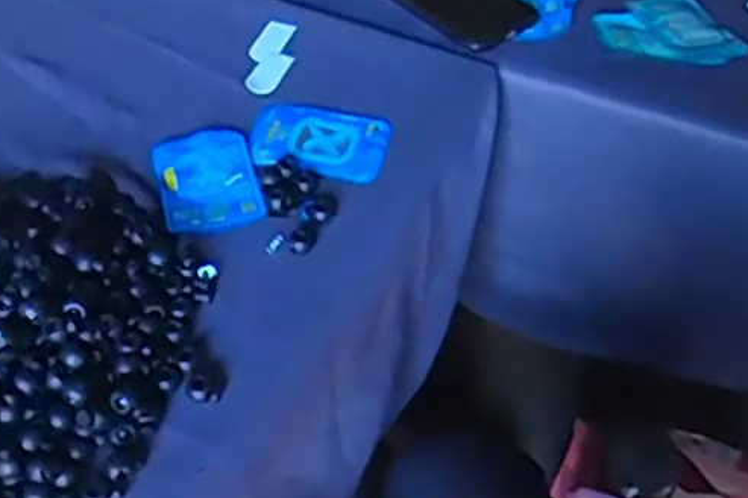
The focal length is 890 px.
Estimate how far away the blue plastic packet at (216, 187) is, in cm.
60.3
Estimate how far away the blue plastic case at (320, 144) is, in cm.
63.4
